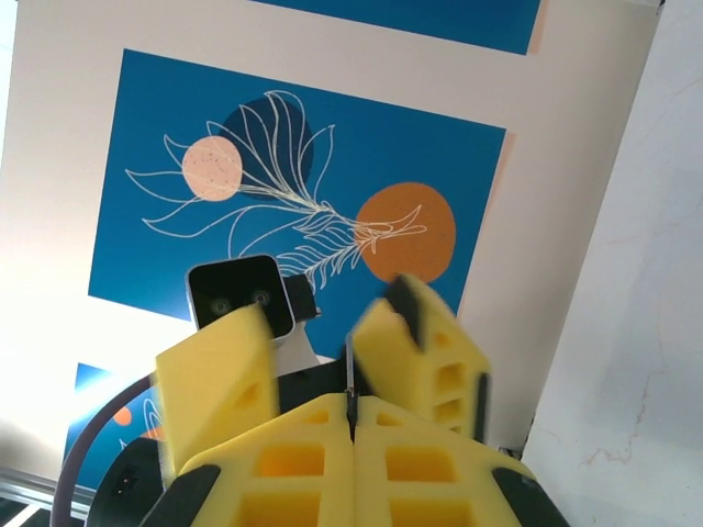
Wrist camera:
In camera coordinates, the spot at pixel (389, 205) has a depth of 67.0 centimeters.
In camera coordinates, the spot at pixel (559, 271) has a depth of 65.6 centimeters.
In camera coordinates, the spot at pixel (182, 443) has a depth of 8.9 centimeters.
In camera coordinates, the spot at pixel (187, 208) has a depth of 70.1 centimeters.
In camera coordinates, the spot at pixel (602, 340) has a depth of 48.6 centimeters.
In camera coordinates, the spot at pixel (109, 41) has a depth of 68.5 centimeters.
